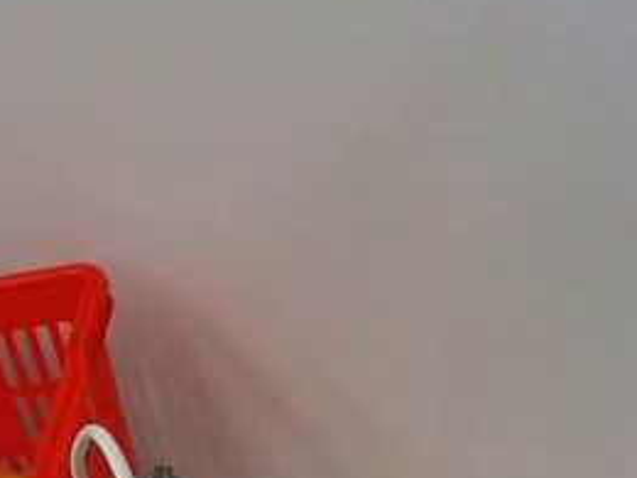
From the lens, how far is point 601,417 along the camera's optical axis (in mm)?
495

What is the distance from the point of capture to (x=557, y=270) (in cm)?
45.8

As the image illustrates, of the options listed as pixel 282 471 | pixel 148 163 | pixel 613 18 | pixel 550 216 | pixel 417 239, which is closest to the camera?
pixel 613 18

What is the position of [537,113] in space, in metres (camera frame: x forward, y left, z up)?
(0.420, -0.088, 0.050)

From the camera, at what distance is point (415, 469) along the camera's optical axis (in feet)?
1.896

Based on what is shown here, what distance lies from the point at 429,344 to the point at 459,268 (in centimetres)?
5.6

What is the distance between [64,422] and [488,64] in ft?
0.813

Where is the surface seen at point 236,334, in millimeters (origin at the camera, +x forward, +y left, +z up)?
(581, 50, -58)

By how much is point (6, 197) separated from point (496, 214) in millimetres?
316

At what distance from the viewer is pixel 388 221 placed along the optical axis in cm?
48.5

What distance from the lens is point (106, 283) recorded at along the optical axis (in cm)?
55.0

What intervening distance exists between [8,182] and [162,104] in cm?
14.9

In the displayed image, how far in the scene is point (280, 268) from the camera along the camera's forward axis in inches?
21.03

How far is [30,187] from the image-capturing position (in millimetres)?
588

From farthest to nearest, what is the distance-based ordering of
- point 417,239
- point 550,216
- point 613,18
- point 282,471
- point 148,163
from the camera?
point 282,471 → point 148,163 → point 417,239 → point 550,216 → point 613,18

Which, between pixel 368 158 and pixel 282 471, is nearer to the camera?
pixel 368 158

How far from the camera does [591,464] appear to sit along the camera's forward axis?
0.514 meters

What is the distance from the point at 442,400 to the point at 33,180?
0.908ft

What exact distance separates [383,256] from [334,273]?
0.034m

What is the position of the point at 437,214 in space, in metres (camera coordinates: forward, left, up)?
(0.469, -0.054, 0.010)

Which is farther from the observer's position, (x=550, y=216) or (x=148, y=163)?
(x=148, y=163)

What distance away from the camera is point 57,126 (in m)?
0.545
